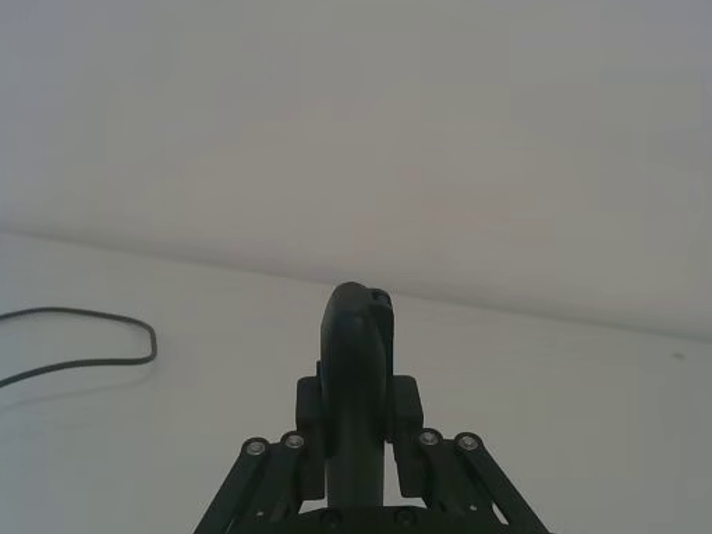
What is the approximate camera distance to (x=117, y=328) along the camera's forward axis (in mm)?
481

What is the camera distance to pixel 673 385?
44.1 centimetres

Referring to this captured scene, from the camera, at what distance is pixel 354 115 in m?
0.52

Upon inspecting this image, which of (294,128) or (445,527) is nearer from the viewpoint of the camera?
(445,527)

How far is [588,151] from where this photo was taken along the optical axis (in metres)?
0.48

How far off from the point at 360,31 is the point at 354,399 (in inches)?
16.26

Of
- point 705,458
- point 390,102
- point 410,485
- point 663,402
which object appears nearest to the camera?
point 410,485

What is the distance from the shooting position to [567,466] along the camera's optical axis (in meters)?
0.36

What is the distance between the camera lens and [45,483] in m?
0.32

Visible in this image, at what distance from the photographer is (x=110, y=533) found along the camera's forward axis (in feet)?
0.96

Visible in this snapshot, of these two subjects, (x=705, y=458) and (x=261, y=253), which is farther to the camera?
(x=261, y=253)

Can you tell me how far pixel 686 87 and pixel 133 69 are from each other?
507mm

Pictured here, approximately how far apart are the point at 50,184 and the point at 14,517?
1.533ft

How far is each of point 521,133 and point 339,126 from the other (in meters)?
0.17

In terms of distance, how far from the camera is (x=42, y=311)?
0.50 metres

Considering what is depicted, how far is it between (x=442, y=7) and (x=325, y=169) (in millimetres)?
180

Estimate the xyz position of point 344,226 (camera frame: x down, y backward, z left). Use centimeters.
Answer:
(-4.2, -57.1, 1.2)

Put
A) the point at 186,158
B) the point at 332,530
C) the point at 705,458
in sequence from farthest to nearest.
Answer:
the point at 186,158 > the point at 705,458 > the point at 332,530

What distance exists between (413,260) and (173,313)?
24.3 centimetres

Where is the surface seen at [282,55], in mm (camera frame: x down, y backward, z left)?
(-198, -514, 69)

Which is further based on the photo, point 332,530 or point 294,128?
point 294,128

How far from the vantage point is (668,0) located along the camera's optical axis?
421mm

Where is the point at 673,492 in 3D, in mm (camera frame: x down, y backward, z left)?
(139, -342, -195)
